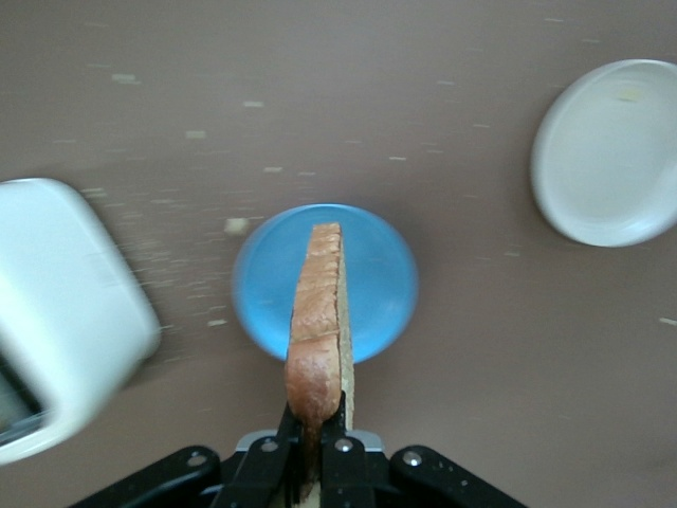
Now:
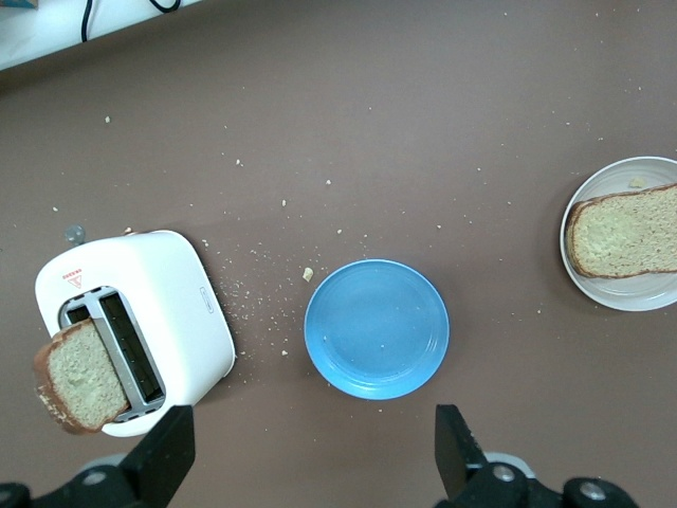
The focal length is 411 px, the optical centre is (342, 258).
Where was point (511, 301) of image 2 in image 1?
[480, 243]
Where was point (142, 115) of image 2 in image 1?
out of view
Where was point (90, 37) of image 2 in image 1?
out of view
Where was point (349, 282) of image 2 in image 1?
[289, 232]
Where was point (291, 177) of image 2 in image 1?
[201, 98]
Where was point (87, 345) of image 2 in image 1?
out of view
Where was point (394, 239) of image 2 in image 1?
[341, 176]
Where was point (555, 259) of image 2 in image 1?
[526, 193]
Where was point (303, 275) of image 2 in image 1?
[229, 228]
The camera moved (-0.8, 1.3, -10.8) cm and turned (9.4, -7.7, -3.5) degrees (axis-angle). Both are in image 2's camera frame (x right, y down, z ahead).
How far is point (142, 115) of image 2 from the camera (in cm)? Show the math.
Same point in image 1: out of view, so can't triangulate
Depth by eye ≈ 57.5 cm
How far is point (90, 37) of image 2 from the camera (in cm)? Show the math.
Same point in image 1: out of view, so can't triangulate
Depth by eye ≈ 56.5 cm
